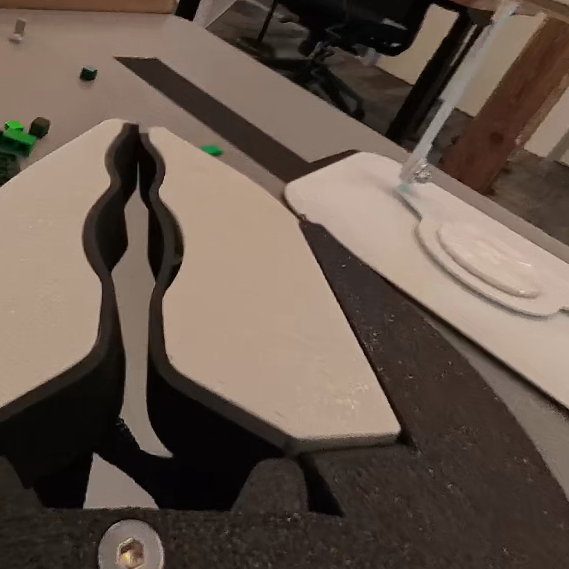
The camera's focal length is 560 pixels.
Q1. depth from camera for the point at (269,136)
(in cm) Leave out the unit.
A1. 41.9

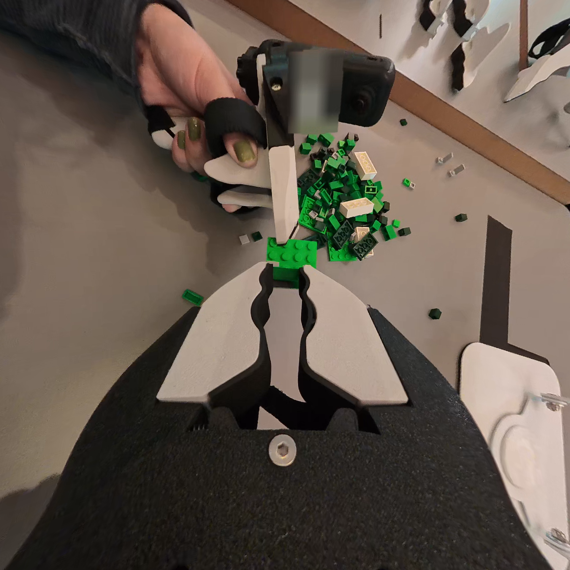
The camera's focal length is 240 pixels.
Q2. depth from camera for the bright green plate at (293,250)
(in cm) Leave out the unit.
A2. 15.0

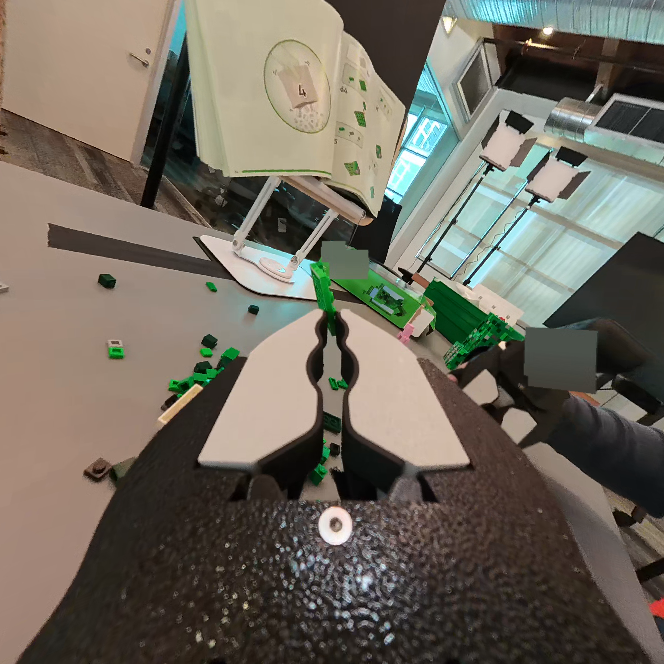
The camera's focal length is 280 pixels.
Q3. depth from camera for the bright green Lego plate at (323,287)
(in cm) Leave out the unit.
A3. 13.3

